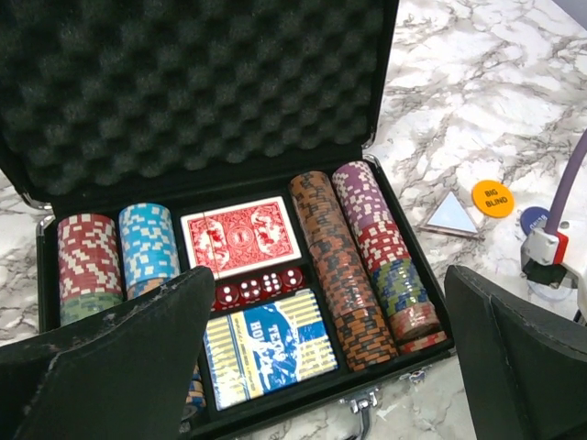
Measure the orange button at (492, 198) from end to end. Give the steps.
Actual size ≈ 4.8 cm
Edges: (477, 183), (508, 214)
Size in pixels = √((508 - 477)² + (214 - 183)²) = 44 px
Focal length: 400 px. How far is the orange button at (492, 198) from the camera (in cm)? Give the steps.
Depth = focal length · actual size / size in pixels = 400 · 4.8 / 44 = 43.6 cm
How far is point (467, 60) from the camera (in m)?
0.56
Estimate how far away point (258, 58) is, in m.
0.30
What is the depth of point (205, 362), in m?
0.29
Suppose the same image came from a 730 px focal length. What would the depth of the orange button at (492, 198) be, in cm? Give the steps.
Depth = focal length · actual size / size in pixels = 730 · 4.8 / 44 = 79.6 cm
